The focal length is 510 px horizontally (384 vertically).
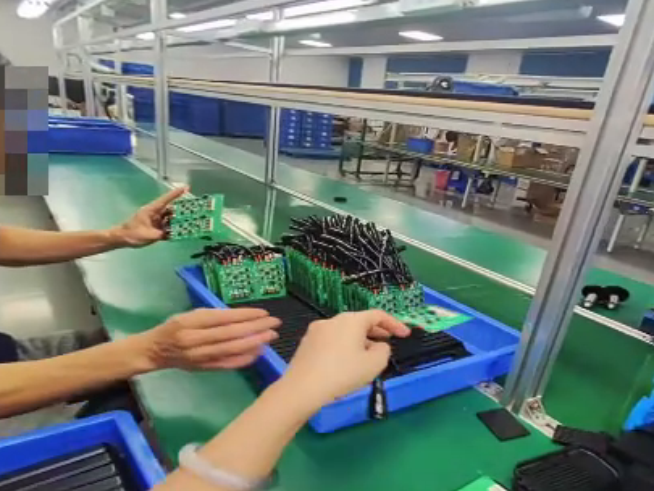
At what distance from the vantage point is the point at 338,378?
1.203 ft

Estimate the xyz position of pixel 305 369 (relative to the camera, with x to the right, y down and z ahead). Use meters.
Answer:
(-0.014, 0.118, 0.375)

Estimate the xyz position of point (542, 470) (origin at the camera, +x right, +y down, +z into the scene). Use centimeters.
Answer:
(22.8, 32.2, 49.9)

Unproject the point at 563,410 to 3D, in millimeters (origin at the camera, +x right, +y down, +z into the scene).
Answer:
(380, 358, 759)

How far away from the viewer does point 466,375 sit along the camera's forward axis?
0.68 metres

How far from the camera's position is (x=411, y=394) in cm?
64.5

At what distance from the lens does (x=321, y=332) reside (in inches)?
15.88

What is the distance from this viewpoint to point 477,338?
0.80 metres

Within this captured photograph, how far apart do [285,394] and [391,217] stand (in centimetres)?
610.5

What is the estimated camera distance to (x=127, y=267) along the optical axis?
2847 millimetres

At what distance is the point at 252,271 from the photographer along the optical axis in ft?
3.14

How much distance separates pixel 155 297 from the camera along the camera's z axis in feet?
9.23

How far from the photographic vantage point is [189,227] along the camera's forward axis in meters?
0.95
